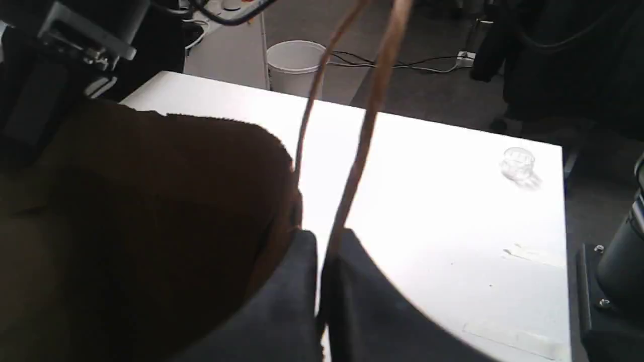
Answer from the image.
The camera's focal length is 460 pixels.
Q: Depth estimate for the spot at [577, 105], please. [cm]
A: 136.3 cm.
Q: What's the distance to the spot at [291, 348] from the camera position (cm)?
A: 6.4 cm.
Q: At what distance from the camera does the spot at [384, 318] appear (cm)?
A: 7.4 cm.
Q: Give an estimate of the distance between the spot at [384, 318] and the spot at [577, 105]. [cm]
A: 150.0 cm.
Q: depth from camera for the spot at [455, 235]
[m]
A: 0.550 m.
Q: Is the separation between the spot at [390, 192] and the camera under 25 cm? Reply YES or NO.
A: NO.
